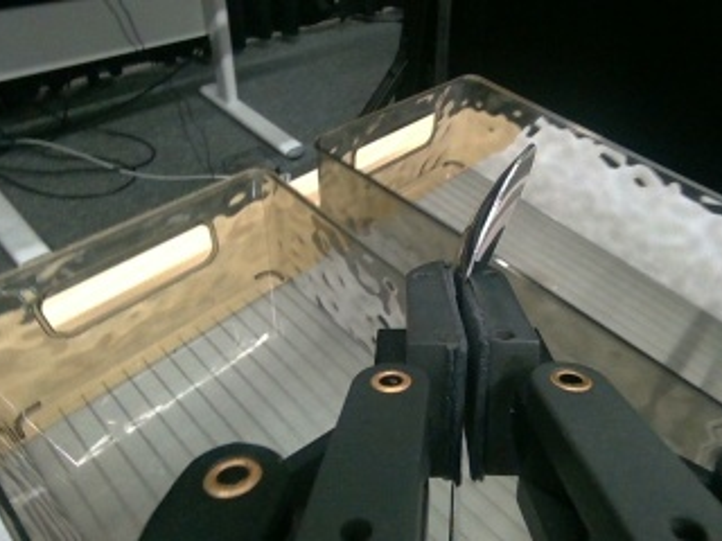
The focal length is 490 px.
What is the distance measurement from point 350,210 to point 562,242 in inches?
6.52

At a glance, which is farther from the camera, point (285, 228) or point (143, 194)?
point (143, 194)

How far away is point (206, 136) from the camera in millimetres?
1613

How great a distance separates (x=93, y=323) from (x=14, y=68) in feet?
4.641

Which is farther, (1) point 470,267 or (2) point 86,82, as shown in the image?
(2) point 86,82

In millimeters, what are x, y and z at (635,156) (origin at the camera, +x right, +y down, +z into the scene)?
(176, -73, 299)

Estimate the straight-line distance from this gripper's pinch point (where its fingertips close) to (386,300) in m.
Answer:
0.123

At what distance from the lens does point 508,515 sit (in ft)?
0.705

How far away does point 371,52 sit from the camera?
2167 mm

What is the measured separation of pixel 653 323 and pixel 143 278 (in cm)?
29.9

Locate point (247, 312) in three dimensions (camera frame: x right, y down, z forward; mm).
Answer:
(-64, 24, 288)

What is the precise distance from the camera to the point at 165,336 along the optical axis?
0.268m

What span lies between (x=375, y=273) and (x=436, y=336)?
0.491ft

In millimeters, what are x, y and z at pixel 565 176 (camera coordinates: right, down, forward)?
(148, -68, 341)

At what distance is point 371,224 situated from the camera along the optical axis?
27.9 centimetres

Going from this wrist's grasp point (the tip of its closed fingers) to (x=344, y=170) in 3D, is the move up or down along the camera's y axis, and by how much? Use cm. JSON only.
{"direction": "up", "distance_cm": 6.3}

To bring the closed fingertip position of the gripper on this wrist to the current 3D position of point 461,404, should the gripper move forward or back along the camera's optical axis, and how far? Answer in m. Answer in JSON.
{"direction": "back", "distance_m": 0.033}

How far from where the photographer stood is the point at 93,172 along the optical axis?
1445 millimetres

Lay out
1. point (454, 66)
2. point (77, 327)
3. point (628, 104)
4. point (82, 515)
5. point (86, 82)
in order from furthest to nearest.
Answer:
1. point (86, 82)
2. point (454, 66)
3. point (628, 104)
4. point (77, 327)
5. point (82, 515)

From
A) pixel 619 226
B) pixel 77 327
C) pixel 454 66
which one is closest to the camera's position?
pixel 77 327

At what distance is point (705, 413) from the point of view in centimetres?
17.8

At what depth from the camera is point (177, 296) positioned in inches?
10.44

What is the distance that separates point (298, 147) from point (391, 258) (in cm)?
136.8

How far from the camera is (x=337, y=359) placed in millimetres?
267

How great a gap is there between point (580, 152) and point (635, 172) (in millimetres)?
38

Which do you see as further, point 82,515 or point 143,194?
point 143,194

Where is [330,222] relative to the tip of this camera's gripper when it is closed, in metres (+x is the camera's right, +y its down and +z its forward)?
(-0.034, -0.031, 0.125)
